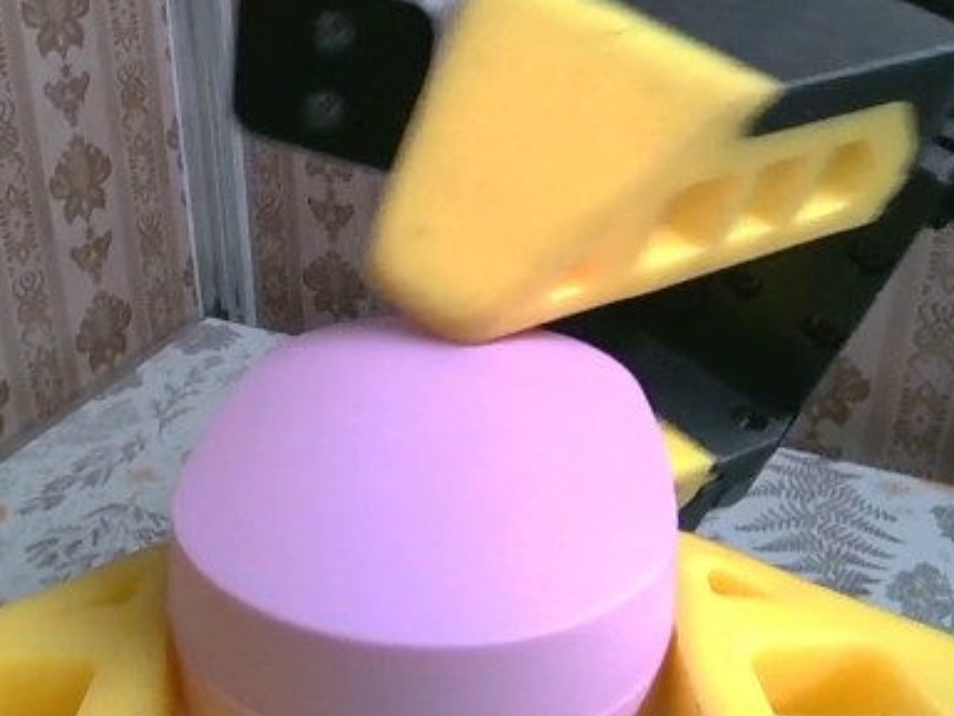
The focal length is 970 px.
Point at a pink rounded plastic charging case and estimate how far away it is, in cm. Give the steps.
Position in the image: (428, 543)
Edges: (172, 574), (674, 574)
Apparent span = 674 - 172 = 502 px
Actual span ≈ 3.5 cm
Depth = focal length · actual span / apparent span = 970 · 3.5 / 502 = 6.8 cm
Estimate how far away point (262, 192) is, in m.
0.908
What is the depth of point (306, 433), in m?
0.076
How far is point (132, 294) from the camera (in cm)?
85.6
